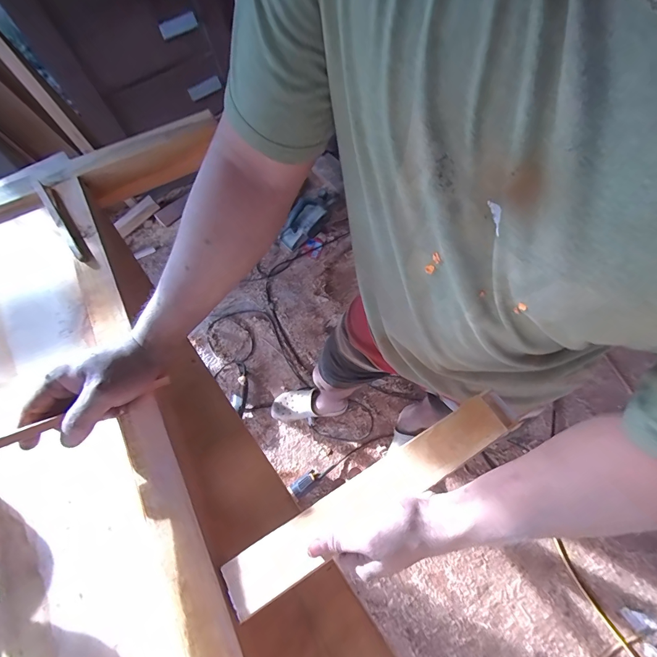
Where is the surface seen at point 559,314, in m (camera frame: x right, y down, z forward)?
(0.149, -0.009, 0.221)

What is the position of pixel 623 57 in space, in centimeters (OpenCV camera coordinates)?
(11.9, -10.9, 13.8)

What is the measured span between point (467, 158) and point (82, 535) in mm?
490

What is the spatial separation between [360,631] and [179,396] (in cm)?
35.3

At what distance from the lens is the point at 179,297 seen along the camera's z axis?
36.5 cm

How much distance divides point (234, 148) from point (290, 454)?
1.117m

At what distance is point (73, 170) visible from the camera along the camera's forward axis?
574 mm

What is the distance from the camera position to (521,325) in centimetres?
29.1

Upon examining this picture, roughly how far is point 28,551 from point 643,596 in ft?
4.902

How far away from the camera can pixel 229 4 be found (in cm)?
185.0

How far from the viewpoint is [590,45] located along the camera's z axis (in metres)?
0.140

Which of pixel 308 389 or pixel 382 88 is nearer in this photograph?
pixel 382 88

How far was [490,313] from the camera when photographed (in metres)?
0.290

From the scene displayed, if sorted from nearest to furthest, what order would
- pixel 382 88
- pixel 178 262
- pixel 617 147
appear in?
pixel 617 147
pixel 382 88
pixel 178 262

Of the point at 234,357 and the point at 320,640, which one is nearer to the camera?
the point at 320,640

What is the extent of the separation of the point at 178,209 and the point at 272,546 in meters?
1.825

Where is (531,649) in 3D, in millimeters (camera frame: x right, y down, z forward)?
(568, 901, 962)

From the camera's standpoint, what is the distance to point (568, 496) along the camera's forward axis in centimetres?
29.2

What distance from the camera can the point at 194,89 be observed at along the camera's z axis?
1.615m

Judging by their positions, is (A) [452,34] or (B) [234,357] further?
(B) [234,357]

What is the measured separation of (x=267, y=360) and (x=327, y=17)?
4.104ft

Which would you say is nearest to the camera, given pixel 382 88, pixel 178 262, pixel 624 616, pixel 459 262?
pixel 382 88

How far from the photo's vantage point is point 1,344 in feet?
1.488
